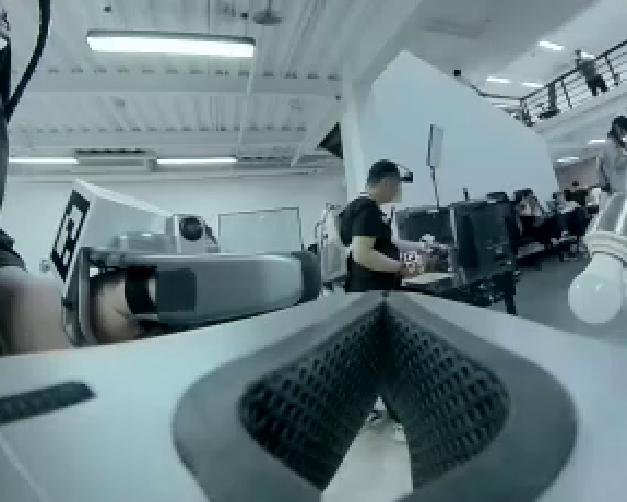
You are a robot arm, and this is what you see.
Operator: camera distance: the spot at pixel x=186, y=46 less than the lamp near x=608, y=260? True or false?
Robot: False.
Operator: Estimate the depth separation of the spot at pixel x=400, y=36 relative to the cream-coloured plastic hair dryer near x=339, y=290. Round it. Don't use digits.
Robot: Can't see any cream-coloured plastic hair dryer.
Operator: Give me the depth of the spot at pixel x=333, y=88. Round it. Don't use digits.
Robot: Ten feet.
